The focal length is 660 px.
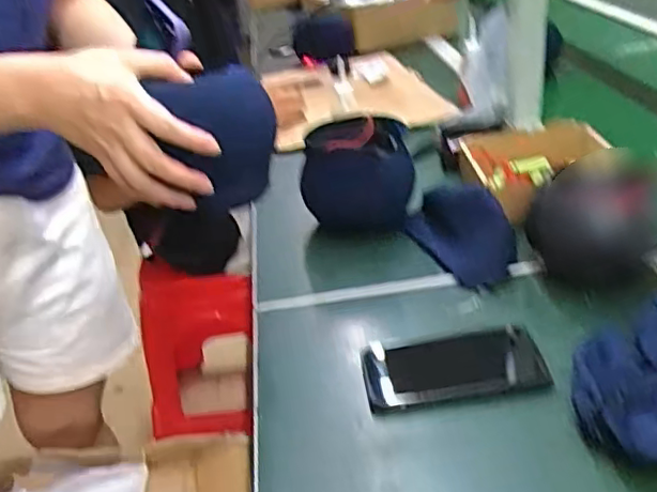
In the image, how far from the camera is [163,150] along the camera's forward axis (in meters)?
0.510

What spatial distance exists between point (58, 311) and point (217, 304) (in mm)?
550

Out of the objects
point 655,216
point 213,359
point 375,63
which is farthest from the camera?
point 213,359

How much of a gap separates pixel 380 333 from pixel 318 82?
836mm

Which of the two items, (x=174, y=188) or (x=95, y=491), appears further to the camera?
(x=95, y=491)

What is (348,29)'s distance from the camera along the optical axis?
1.587 meters

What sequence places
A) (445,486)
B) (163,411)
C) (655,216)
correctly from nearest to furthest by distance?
(445,486)
(655,216)
(163,411)

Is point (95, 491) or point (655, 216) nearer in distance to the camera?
point (655, 216)

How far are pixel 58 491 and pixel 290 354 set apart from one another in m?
0.402

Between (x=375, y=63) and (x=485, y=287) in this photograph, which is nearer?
(x=485, y=287)

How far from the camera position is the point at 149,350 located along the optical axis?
1516mm

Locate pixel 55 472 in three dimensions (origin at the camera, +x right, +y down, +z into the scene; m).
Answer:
(-0.380, 0.314, 0.917)

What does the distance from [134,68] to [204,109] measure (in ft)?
0.237

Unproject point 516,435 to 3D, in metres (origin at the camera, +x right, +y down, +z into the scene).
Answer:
(0.139, 0.141, 0.488)

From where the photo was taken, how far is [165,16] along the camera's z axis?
626 millimetres

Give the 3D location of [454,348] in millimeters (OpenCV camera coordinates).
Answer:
(109, 89, 574)

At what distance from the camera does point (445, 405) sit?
524mm

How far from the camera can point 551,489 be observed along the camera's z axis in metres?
0.447

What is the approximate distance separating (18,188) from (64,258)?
0.386ft

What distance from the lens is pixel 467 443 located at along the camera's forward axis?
0.495 m

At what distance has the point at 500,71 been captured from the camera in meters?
1.129

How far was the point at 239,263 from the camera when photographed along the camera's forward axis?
129.8 centimetres

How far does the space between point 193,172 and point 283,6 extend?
1511mm
